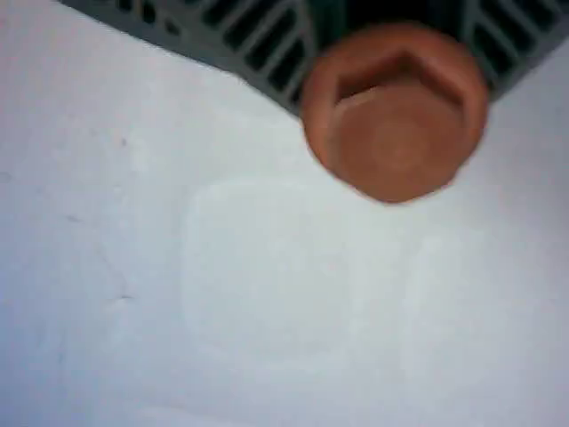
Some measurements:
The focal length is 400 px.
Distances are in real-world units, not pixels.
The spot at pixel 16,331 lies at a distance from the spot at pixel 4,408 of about 3.6 cm.
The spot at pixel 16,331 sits 19.1 cm from the camera.
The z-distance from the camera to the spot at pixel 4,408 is 18.5 cm.
